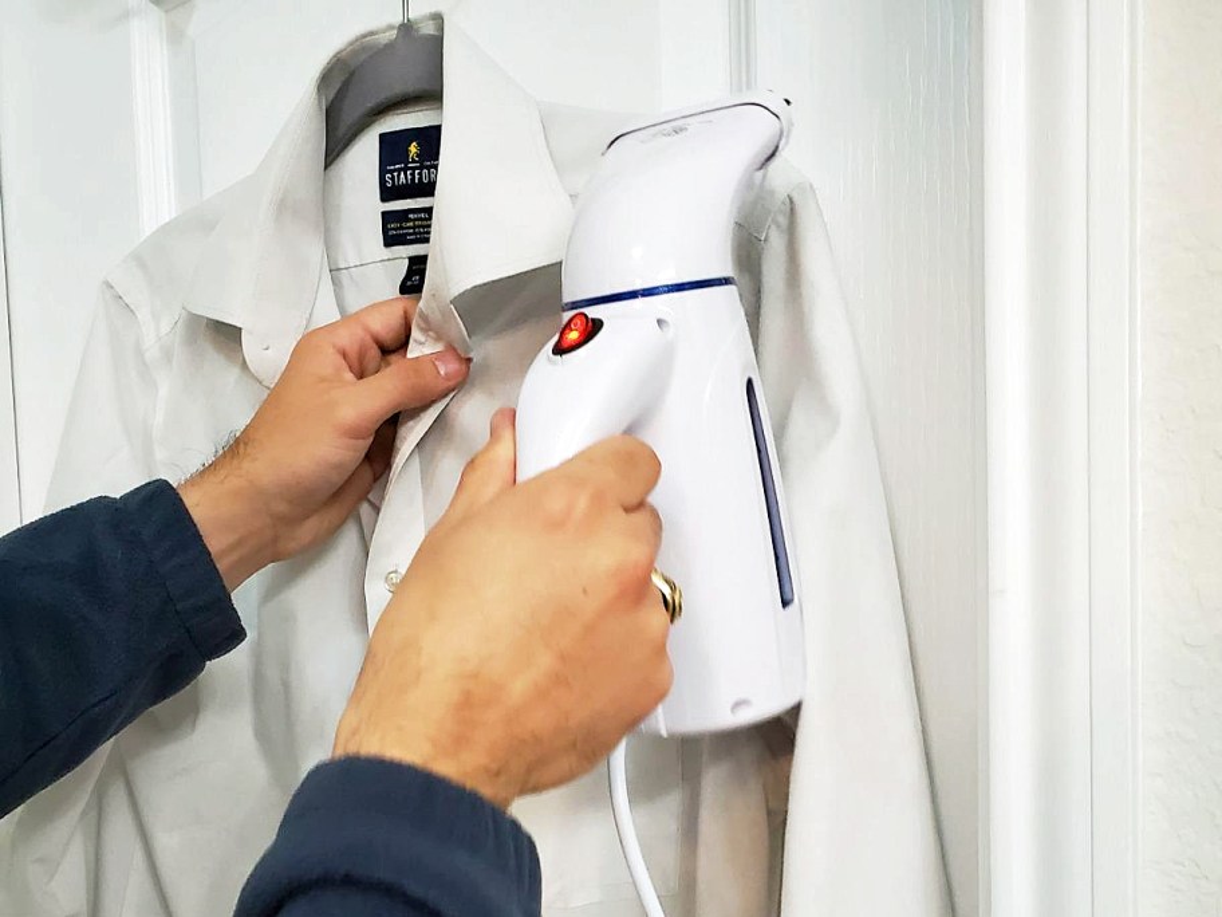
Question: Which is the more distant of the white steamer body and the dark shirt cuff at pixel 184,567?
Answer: dark shirt cuff

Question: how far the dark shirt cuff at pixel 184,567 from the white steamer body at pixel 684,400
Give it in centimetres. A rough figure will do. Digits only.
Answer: 28

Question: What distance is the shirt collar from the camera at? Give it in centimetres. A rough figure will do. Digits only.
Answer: 69

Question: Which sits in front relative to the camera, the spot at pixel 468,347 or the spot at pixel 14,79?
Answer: spot at pixel 468,347

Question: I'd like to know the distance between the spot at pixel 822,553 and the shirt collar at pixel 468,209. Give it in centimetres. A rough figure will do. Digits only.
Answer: 24

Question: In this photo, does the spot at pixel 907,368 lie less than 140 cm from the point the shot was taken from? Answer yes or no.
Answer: Yes

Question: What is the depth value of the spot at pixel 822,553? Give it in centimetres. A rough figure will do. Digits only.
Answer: 64

